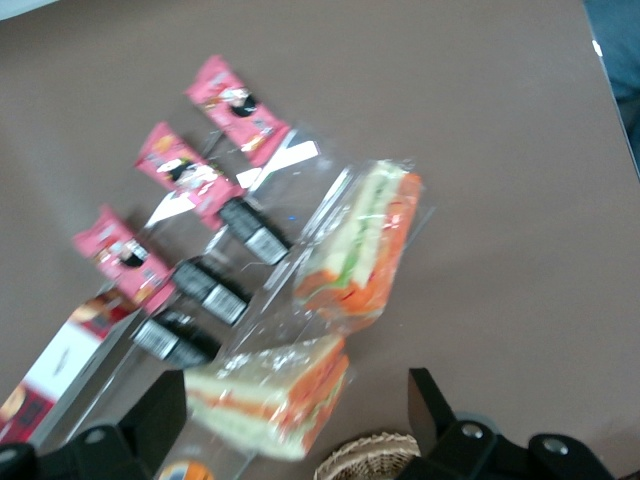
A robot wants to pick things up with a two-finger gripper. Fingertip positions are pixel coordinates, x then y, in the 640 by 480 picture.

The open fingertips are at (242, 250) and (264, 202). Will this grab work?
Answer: Yes

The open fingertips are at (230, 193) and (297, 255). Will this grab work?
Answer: No

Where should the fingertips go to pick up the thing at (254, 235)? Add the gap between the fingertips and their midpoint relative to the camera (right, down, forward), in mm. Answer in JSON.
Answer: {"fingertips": [[239, 249], [277, 211]], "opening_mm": 52, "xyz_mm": [-65, -10, 379]}

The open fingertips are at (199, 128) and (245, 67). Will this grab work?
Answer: Yes

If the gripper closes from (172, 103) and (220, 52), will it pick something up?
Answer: No

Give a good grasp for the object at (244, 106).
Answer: [[218, 138], [260, 94]]

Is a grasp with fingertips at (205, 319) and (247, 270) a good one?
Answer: Yes

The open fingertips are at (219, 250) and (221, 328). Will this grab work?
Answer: No

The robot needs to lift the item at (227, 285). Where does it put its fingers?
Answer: [[191, 314], [237, 256]]

